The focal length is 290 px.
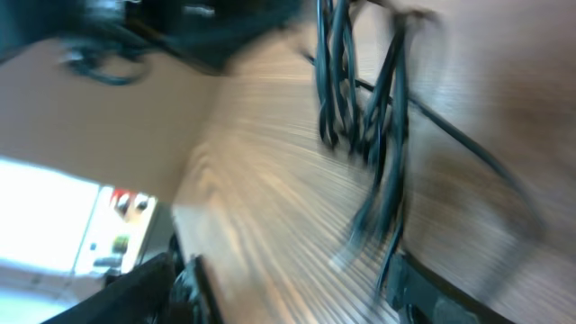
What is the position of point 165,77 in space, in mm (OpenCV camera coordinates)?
(-332, -231, 806)

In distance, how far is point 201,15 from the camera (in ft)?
0.544

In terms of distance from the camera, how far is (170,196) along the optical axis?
36.15 inches

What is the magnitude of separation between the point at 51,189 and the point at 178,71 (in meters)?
1.934

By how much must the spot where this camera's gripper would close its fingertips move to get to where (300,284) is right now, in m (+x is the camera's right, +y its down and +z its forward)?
(0.016, 0.090, 0.199)

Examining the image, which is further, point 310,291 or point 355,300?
point 310,291

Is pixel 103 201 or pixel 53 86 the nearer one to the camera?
pixel 53 86

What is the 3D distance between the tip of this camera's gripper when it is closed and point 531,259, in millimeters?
139

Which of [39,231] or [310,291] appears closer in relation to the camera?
[310,291]

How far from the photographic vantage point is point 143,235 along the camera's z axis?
211.6 cm

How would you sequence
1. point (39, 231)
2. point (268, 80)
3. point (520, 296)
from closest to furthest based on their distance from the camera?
point (520, 296) → point (268, 80) → point (39, 231)

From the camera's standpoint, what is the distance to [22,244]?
2077mm

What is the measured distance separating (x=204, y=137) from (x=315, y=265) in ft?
1.926

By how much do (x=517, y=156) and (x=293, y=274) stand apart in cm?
22.3

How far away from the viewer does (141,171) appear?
862 mm

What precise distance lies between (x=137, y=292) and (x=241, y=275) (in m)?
0.351

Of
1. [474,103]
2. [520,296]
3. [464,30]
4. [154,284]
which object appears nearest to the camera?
[154,284]

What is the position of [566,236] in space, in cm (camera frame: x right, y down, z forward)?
(13.7, 3.7, 14.1)

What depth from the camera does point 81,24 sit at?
7.78 inches

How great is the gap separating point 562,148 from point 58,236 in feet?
9.116

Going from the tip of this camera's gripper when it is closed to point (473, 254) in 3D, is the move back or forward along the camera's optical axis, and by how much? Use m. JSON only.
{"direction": "forward", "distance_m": 0.077}

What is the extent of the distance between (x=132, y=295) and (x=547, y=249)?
18.5cm

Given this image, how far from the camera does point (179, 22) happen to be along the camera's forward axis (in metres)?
0.166

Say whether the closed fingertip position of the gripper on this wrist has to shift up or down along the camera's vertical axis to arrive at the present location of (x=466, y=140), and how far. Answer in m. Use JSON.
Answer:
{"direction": "up", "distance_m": 0.049}

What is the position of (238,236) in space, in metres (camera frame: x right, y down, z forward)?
(-0.070, 0.114, 0.444)

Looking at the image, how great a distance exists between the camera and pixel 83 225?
2205 mm

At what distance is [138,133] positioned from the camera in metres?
0.825
